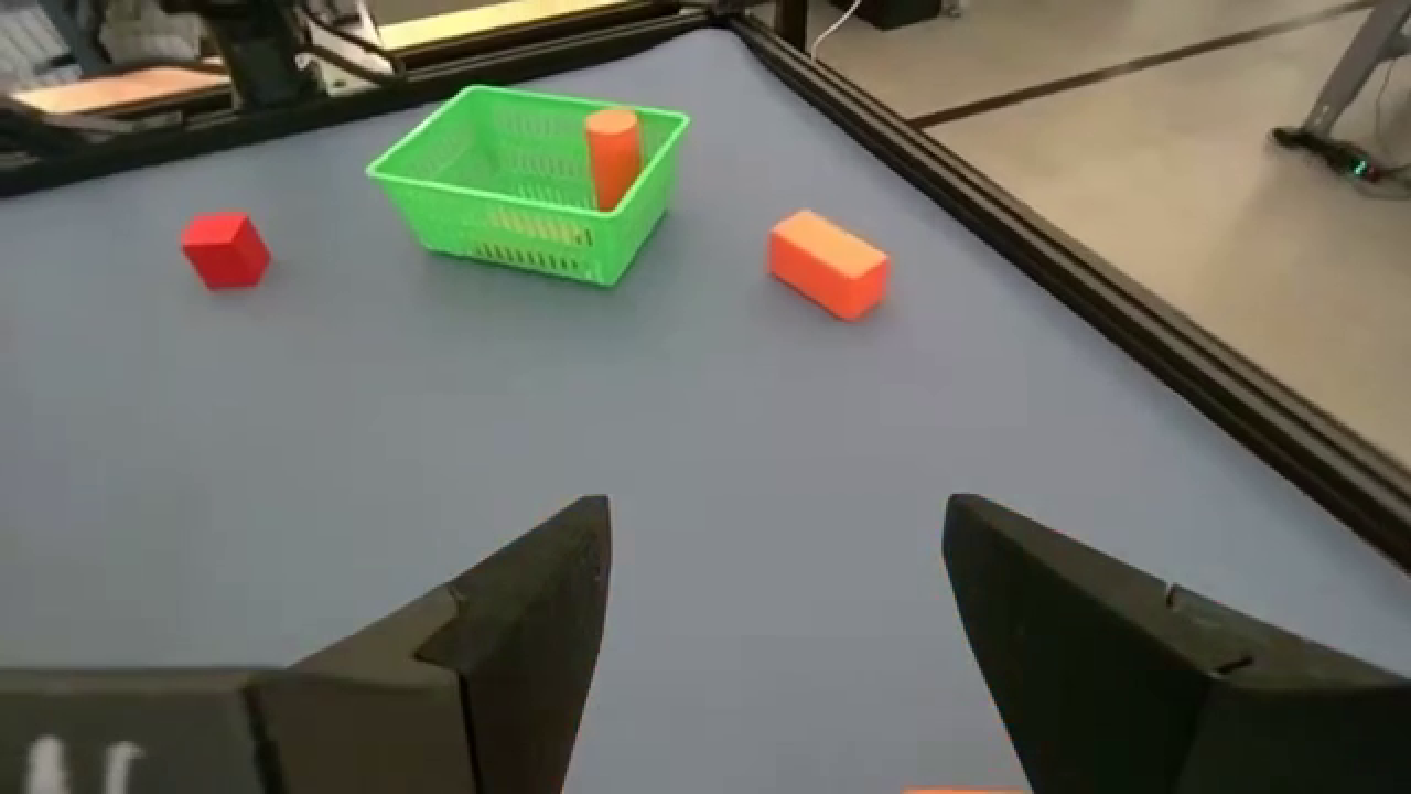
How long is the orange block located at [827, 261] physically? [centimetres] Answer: 6.8 cm
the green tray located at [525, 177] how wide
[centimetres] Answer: 15.9 cm
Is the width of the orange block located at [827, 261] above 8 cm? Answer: No
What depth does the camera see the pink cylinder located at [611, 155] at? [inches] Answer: 15.8 in
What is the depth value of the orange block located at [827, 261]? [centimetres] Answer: 35.9 cm
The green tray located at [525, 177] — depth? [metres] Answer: 0.465 m
